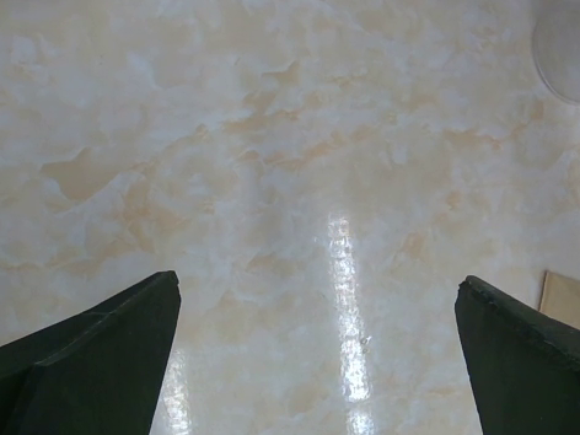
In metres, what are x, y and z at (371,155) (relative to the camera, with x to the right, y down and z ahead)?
(0.059, -0.045, 0.346)

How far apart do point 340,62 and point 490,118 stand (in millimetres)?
131

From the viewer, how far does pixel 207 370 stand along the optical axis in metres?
0.309

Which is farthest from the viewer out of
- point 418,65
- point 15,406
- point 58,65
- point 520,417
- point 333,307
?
point 418,65

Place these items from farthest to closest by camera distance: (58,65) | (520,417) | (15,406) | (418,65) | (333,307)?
(418,65) > (333,307) > (58,65) > (520,417) > (15,406)

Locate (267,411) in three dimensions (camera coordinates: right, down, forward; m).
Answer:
(-0.015, 0.129, 0.318)

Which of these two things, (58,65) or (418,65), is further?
(418,65)

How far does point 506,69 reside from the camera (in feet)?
1.248

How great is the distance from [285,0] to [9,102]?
0.187 m

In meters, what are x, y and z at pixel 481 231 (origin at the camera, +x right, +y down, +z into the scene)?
(0.149, 0.011, 0.368)

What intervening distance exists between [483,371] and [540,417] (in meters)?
0.031

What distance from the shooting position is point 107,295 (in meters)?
0.296

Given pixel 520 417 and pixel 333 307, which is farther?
pixel 333 307

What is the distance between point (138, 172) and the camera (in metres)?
0.304

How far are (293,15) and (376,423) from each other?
0.965 ft

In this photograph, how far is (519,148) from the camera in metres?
0.381

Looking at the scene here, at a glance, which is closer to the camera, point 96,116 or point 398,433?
point 96,116

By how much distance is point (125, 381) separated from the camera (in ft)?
0.365

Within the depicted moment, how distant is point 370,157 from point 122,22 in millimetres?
185

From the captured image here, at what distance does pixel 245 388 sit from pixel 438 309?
0.502ft

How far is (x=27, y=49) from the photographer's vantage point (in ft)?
0.953

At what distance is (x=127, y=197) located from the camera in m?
0.301

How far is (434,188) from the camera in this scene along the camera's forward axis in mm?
358
